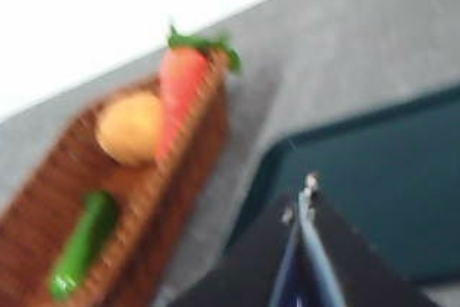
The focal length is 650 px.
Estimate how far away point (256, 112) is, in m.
0.609
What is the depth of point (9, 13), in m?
0.948
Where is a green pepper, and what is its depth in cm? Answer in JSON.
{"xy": [95, 224], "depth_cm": 50.9}
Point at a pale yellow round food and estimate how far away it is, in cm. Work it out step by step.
Pixel: (131, 120)
Opposite edges: (128, 95), (128, 163)
Size in pixels = 163 - 95 = 68 px
True size ~ 6.2 cm
Distance = focal length * true size / size in pixels = 650 * 6.2 / 68 = 59.3 cm
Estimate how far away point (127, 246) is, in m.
0.410
